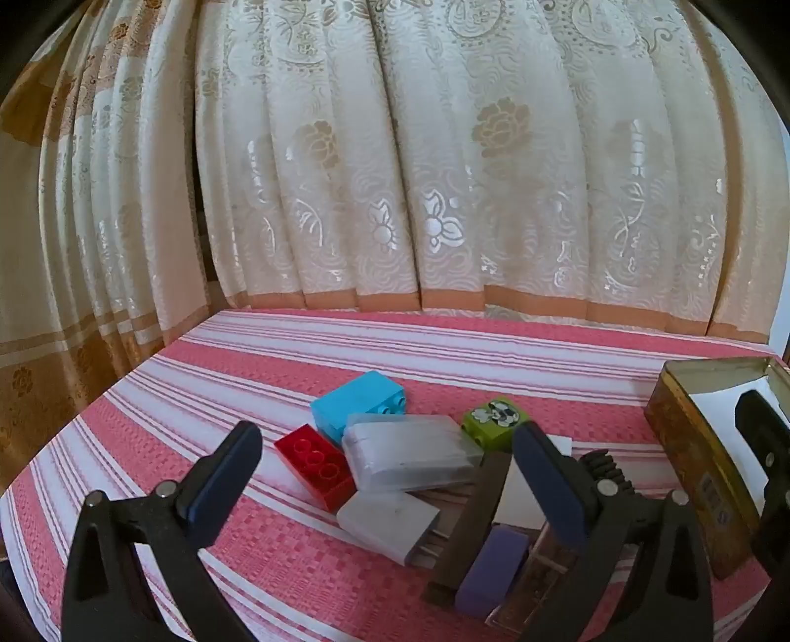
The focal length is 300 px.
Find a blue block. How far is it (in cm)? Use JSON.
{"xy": [371, 393], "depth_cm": 22.6}
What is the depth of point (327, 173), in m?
0.375
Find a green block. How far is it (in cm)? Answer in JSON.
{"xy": [489, 424], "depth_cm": 18.7}
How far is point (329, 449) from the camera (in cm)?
19.1
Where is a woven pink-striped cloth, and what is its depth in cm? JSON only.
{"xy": [297, 578], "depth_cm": 12.3}
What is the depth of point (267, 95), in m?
0.314
